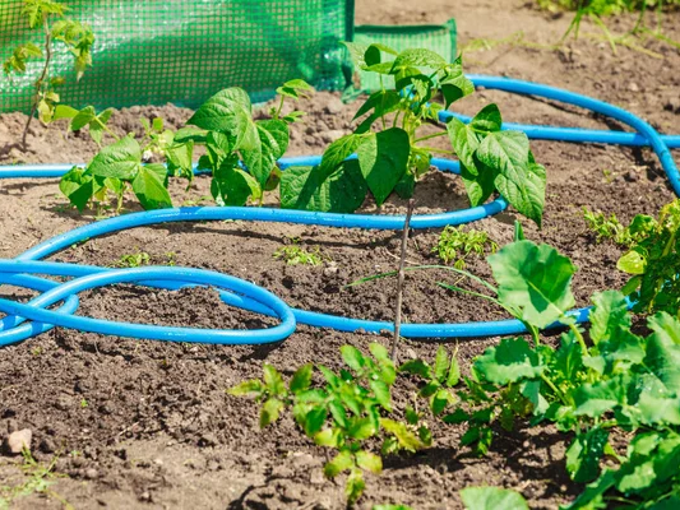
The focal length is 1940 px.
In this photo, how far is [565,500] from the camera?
4745 millimetres

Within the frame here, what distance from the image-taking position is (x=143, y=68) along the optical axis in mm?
8800

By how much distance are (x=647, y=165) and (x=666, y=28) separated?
11.0ft

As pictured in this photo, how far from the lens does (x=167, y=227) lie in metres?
7.15

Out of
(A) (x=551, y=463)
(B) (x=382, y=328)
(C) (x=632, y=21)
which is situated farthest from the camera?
(C) (x=632, y=21)

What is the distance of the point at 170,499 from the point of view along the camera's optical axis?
4.74 metres

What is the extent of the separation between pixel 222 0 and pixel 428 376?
4179 millimetres

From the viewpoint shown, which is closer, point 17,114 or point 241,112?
point 241,112

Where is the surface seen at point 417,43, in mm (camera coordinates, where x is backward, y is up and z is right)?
(-9838, 1069, 394)

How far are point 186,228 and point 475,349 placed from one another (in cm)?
154

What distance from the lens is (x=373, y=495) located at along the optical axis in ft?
15.7

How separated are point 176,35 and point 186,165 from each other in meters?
2.00

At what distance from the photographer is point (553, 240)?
23.7 feet

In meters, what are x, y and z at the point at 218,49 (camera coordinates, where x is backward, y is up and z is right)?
(-8.96, 0.95, -0.56)

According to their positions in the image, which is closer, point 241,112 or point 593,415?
point 593,415

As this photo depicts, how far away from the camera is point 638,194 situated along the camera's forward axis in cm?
788

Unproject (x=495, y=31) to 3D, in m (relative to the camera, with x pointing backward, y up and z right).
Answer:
(-11.08, 1.28, 0.89)

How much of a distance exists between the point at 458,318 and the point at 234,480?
1.56 meters

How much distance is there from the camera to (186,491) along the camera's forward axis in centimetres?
479

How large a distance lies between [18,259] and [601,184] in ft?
9.05

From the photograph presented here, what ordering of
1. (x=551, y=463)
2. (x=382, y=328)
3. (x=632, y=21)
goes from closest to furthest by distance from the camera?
(x=551, y=463), (x=382, y=328), (x=632, y=21)

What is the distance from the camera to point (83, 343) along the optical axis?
5871 millimetres

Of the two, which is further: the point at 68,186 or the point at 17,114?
the point at 17,114
